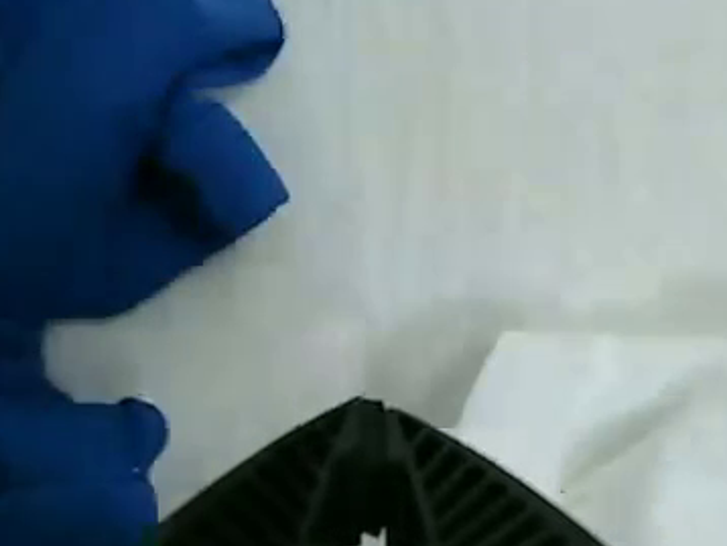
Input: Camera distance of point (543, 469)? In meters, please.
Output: Around 0.162m.
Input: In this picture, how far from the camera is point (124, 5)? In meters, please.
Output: Around 0.136m.
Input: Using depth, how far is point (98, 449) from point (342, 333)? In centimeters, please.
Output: Around 4.5cm.
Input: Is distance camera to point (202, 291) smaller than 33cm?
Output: Yes.
